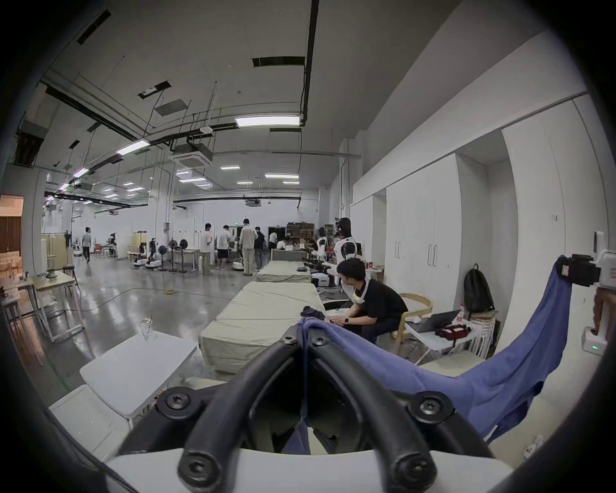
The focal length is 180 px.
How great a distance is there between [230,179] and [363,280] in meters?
7.697

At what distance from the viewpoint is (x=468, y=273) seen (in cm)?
145.0

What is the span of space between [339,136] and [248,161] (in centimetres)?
373.5

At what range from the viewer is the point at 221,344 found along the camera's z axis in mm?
1214

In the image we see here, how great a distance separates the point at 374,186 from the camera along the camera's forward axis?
3790 millimetres

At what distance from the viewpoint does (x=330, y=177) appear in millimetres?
7911

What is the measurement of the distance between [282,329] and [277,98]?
18.038ft

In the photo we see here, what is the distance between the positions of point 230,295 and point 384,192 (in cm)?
395.9

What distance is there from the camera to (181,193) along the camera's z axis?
652.5cm

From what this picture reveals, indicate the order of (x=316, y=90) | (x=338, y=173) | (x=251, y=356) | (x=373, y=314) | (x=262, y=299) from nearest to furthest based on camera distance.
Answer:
(x=251, y=356) < (x=373, y=314) < (x=262, y=299) < (x=316, y=90) < (x=338, y=173)

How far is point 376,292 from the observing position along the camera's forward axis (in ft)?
4.830

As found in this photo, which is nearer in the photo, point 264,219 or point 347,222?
point 347,222

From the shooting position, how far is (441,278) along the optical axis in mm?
1745

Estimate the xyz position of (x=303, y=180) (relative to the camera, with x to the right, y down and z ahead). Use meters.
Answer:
(-0.207, -3.021, 7.927)

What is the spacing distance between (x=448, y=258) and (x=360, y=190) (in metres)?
3.566

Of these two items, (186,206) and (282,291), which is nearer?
(282,291)

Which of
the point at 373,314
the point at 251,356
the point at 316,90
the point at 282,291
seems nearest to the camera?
the point at 251,356

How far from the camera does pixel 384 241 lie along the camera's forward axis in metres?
3.826

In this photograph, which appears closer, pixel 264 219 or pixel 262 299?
pixel 262 299

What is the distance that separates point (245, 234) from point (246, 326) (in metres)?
4.227

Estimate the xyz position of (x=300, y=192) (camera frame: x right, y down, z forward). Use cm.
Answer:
(-31.6, -232.8, 753.3)

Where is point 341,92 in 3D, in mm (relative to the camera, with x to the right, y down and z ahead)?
(887, -4167, 3703)

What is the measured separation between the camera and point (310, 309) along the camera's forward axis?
5.932 ft
